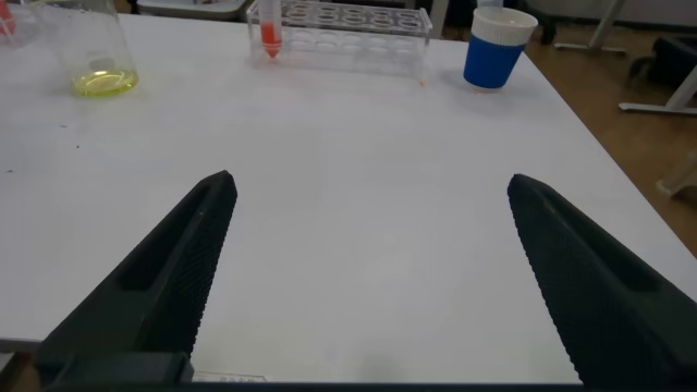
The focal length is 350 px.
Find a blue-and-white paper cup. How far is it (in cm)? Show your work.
Position in the image: (504, 26)
Edge pixels: (469, 44), (520, 53)
Size in pixels = √((520 − 469)² + (53 − 44)²) = 52 px
Physical size ≈ 6.3 cm
Depth = focal length × physical size ÷ size in pixels = 350 × 6.3 ÷ 52 = 42.4 cm
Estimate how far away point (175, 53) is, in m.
0.508
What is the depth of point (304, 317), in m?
0.238
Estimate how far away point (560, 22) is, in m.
3.193
